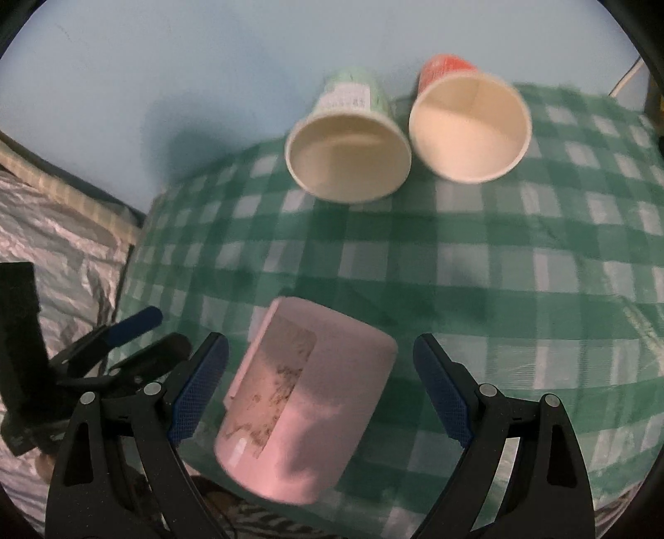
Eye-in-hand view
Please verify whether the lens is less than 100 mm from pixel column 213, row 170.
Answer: No.
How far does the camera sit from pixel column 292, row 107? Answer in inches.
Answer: About 10.3 in.
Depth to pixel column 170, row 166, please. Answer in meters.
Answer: About 0.365 m.
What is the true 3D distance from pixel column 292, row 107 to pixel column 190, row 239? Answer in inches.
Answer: About 8.2 in.
